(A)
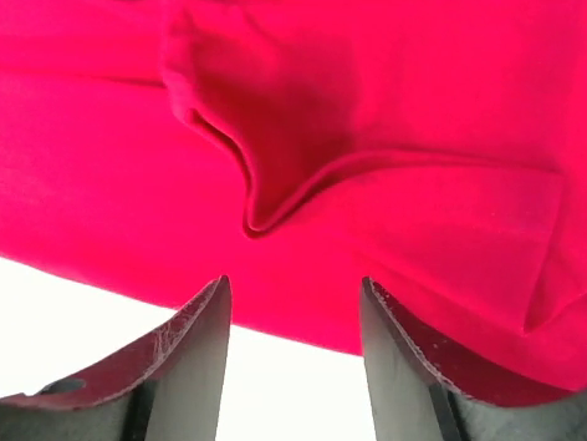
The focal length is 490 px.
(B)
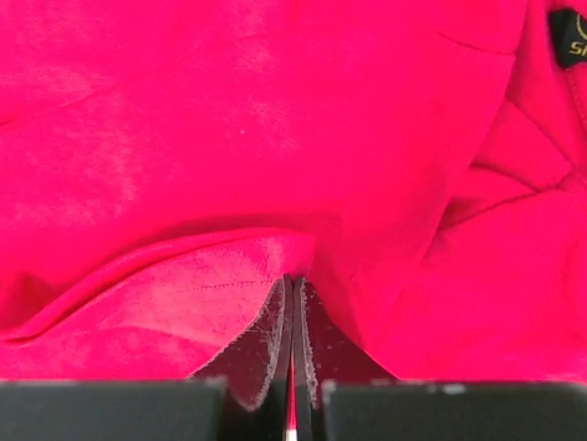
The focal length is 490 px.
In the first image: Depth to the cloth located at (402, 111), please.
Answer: around 17.8 centimetres
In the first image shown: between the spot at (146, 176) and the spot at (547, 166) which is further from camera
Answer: the spot at (146, 176)
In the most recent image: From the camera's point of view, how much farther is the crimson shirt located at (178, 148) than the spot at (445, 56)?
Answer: around 2.5 centimetres
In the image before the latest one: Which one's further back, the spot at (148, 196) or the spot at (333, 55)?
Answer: the spot at (148, 196)
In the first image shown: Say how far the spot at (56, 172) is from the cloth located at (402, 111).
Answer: around 18.6 centimetres
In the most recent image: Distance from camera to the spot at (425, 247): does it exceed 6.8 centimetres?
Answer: yes
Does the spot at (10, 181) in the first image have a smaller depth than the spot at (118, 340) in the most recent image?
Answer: no
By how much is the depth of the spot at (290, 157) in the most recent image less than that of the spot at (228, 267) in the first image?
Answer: 6.7 centimetres
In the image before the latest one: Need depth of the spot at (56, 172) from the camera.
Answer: around 25.9 centimetres
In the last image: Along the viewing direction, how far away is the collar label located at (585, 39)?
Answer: around 13.7 centimetres
